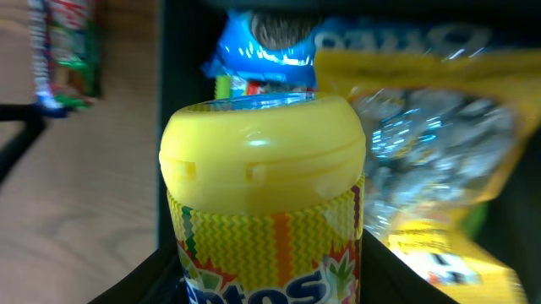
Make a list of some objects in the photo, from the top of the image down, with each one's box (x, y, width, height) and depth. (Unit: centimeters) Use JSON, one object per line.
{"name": "colorful candy wrapper", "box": [29, 0, 75, 117], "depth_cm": 23.1}
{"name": "blue oreo packet", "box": [202, 10, 332, 78], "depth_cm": 16.2}
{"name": "colorful candy wrapper", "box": [315, 44, 226, 259], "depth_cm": 12.9}
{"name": "colorful candy wrapper", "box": [215, 75, 99, 24], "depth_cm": 19.0}

